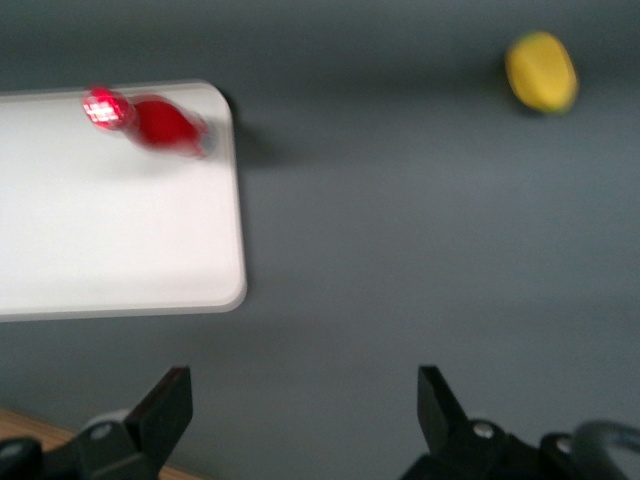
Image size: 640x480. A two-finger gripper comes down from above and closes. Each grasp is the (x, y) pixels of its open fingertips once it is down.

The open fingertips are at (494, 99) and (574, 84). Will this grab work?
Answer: Yes

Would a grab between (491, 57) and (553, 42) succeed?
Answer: Yes

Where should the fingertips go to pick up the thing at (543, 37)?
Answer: [[513, 43], [549, 115]]

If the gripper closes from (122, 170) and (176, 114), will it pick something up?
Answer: No

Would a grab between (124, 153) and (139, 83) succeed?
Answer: Yes

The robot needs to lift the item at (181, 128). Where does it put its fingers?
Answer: [[127, 149], [144, 91]]

